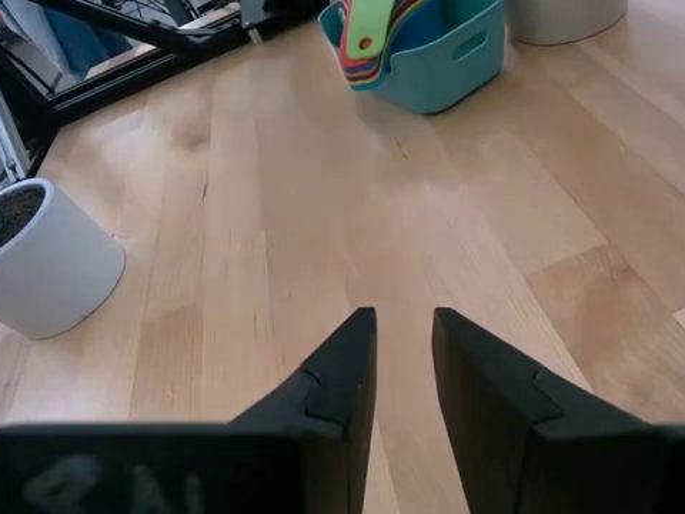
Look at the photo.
### Is the white pot @ x=32, y=273 positioned to the left or right of the gripper in this frame? Answer in JSON.
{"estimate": "left"}

### i need the depth for the white pot @ x=32, y=273
In inches, please. Answer in JSON.
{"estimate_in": 11.8}

